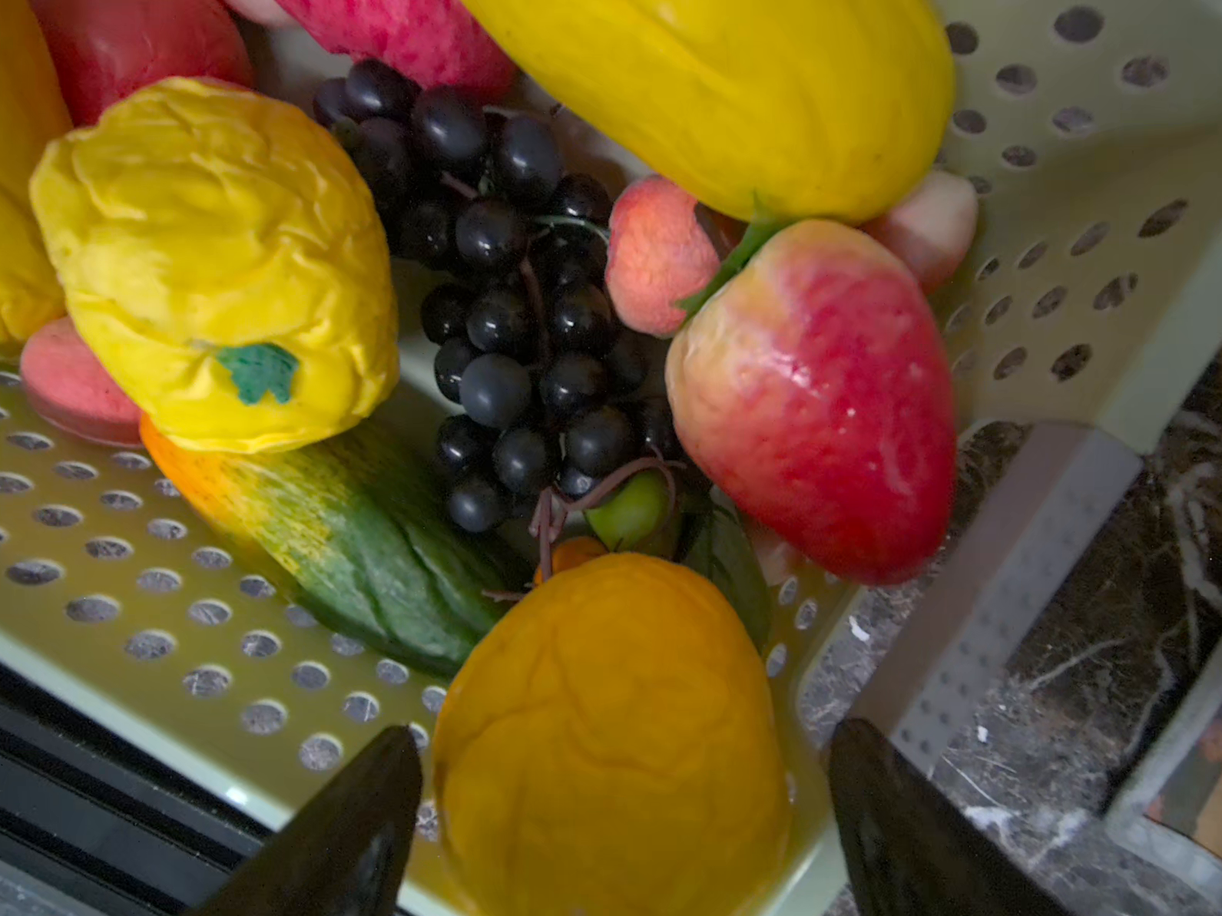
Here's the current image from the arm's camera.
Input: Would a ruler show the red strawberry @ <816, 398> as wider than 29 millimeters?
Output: yep
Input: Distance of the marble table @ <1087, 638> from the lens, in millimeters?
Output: approximately 177 millimeters
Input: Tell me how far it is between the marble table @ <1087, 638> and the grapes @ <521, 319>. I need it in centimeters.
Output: approximately 21.2 centimeters
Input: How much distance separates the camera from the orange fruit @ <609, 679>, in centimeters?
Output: approximately 8.8 centimeters
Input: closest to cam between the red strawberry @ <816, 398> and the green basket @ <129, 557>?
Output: the red strawberry
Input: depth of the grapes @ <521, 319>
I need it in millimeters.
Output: approximately 134 millimeters
